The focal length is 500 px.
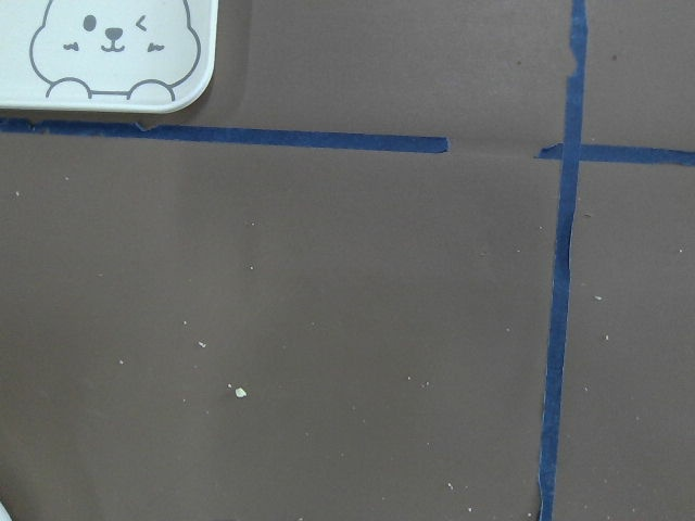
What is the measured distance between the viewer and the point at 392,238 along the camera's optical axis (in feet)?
1.009

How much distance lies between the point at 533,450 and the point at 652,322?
10.2 centimetres

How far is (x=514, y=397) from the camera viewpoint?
298 mm

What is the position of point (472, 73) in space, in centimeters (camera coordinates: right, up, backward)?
(7.5, 11.3, -30.5)

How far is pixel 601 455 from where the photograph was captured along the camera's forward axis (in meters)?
0.293

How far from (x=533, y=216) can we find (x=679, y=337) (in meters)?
0.108

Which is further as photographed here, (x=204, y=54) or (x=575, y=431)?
(x=204, y=54)

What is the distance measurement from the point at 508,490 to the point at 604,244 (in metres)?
0.156

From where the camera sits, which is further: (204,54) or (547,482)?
(204,54)

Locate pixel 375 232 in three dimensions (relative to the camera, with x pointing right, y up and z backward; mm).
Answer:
(16, 16, -309)

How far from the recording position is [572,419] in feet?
0.967

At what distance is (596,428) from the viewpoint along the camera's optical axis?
0.963 ft

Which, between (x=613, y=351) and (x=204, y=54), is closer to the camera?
(x=613, y=351)

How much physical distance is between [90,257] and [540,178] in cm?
28.7

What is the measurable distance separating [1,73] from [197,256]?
18.3cm

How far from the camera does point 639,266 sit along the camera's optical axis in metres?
0.293

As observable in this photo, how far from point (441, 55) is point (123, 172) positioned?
0.704 feet

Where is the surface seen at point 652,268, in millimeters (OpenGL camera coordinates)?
(177, -6, -292)

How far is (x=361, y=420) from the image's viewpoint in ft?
1.007

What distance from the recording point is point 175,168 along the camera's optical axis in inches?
12.68

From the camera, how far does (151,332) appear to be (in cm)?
32.1
